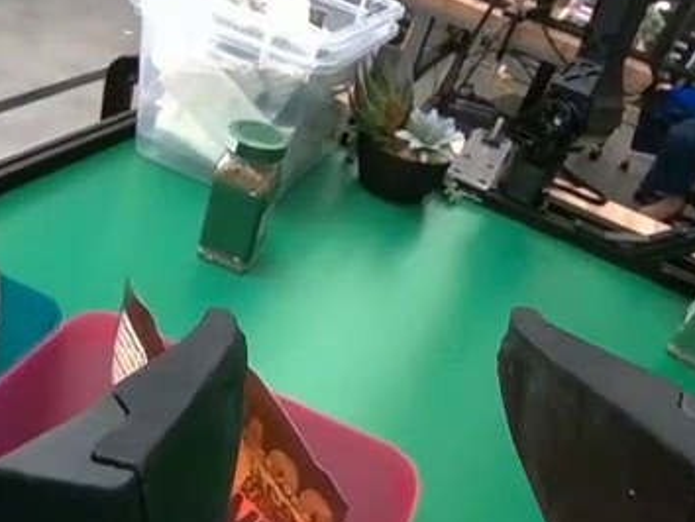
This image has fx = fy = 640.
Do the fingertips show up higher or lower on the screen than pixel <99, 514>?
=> Higher.
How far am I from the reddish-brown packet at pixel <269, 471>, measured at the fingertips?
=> Around 147 mm.
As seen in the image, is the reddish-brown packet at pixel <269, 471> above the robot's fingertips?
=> No.
